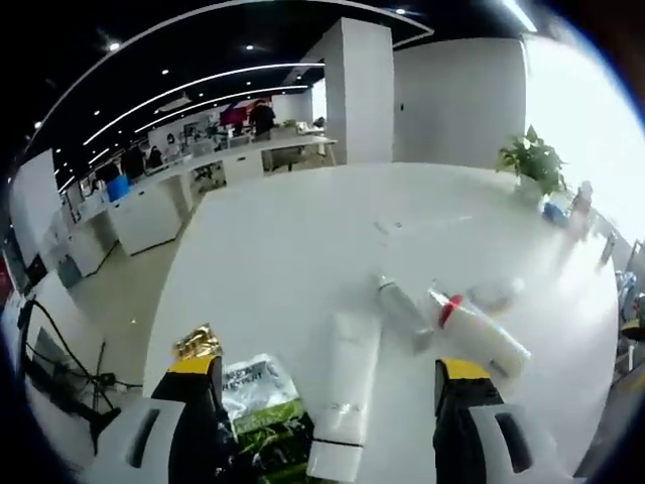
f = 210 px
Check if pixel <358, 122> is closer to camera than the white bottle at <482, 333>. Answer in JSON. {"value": false}
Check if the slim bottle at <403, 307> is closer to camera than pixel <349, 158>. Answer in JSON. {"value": true}
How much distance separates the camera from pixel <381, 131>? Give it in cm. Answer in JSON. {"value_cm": 223.3}
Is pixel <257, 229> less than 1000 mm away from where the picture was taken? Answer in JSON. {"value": true}
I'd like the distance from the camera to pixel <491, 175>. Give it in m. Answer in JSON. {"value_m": 0.953}
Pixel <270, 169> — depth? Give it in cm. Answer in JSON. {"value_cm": 289.5}
